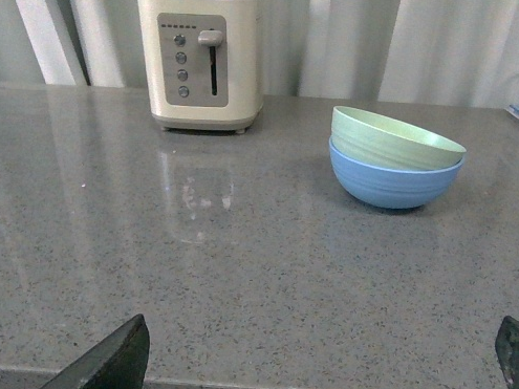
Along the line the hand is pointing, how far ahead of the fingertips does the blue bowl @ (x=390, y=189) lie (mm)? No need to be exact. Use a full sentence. Ignoring sideways offset, the blue bowl @ (x=390, y=189) is ahead of the fingertips along the tool axis by 280 mm.
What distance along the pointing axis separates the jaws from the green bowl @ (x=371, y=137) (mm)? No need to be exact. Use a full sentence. Looking down the gripper's axis, the fingertips are behind the green bowl @ (x=371, y=137) by 293 mm.
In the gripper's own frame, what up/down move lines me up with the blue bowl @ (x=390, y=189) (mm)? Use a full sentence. The up/down offset of the blue bowl @ (x=390, y=189) from the tool axis, in the gripper frame, is 80 mm down.
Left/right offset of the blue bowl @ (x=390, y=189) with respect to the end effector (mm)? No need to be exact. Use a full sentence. The off-center distance of the blue bowl @ (x=390, y=189) from the gripper centerline is 93 mm to the right.
